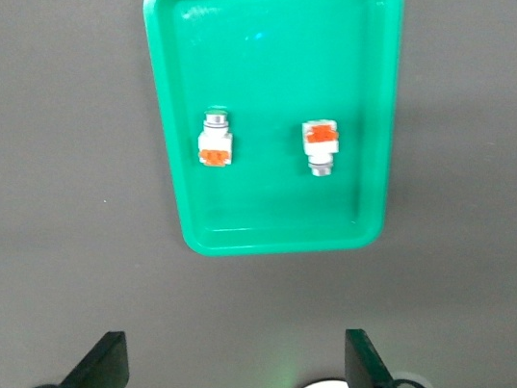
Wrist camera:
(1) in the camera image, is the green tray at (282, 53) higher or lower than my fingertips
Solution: higher
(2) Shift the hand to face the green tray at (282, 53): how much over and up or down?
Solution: 34 mm right; 221 mm up
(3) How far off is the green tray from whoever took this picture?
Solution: around 422 mm
